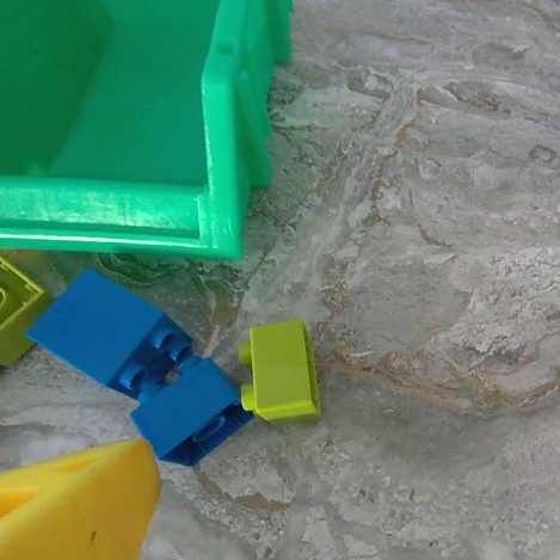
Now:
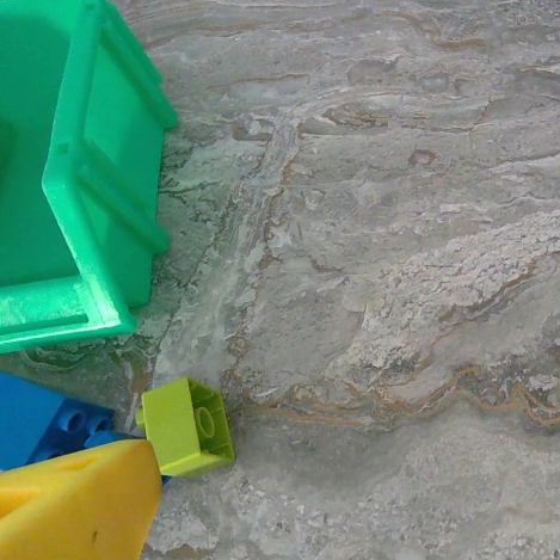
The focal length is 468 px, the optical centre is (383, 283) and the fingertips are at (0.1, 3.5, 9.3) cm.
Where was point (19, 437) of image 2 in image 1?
[110, 345]
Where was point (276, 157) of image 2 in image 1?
[392, 117]
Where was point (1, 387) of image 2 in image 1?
[97, 287]
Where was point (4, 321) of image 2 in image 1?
[106, 218]
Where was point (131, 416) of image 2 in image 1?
[211, 348]
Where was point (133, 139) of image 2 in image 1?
[258, 60]
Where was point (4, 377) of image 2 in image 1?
[97, 277]
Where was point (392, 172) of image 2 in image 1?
[511, 161]
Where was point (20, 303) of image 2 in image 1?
[129, 203]
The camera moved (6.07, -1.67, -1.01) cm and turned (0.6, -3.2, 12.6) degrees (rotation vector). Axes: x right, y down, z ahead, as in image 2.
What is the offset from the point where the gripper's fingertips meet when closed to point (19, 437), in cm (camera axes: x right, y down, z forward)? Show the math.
In image 1: (110, 345)
Lens distortion: small
Corrected for the turn = (110, 345) rotated by (-0.6, 3.2, -12.6) degrees = (163, 402)
Disparity in x = 163 - 19 = 144 px
Pixels from centre = 163 - 383 = -220 px
Depth = (focal length * move right - pixels from centre * move ahead) / disparity = (468 * 6.07 - (-220) * (-1.01)) / 144 = (2840.76 - 222.2) / 144 = 2618.56 / 144 = 18.2 cm
Right of the camera ≈ -14.4 cm
Down from the camera ≈ 6.1 cm
Offset = (right, down, depth) - fingertips = (-14.4, 6.1, 18.2) - (0.1, 3.5, 9.3) = (-14.5, 2.6, 8.9) cm
Between the fingers? no
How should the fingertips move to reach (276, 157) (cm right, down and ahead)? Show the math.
In image 1: (392, 117)
Lens distortion: small
Corrected for the turn = (392, 117) rotated by (-0.6, 3.2, -12.6) degrees = (382, 122)
Disparity in x = 382 - 276 = 106 px
Pixels from centre = 382 - 383 = -1 px
Depth = (focal length * move right - pixels from centre * move ahead) / disparity = (468 * 6.07 - (-1) * (-1.01)) / 106 = (2840.76 - 1.01) / 106 = 2839.75 / 106 = 26.8 cm
Right of the camera = (x - centre x) * depth / focal length = (276 - 383) * 26.8 / 468 = -6.1 cm
Down from the camera = (y - centre y) * depth / focal length = (157 - 283) * 26.8 / 468 = -7.2 cm
Offset = (right, down, depth) - fingertips = (-6.1, -7.2, 26.8) - (0.1, 3.5, 9.3) = (-6.2, -10.7, 17.5) cm
Between the fingers? no
